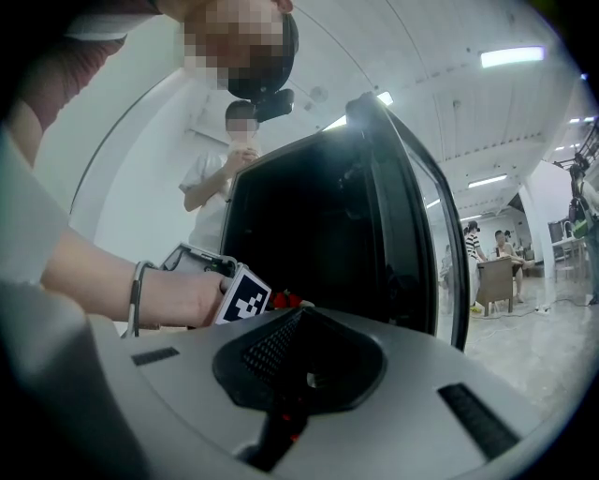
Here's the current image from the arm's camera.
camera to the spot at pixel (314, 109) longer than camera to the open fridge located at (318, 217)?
yep
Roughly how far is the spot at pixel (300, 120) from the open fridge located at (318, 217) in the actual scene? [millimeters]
roughly 2086 millimeters
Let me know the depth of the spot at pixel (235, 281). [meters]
That's 0.117 meters.
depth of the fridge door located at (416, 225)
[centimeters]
I'd say 10.4 centimeters.
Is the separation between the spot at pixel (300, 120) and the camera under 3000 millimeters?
yep
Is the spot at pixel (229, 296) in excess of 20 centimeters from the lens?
nope
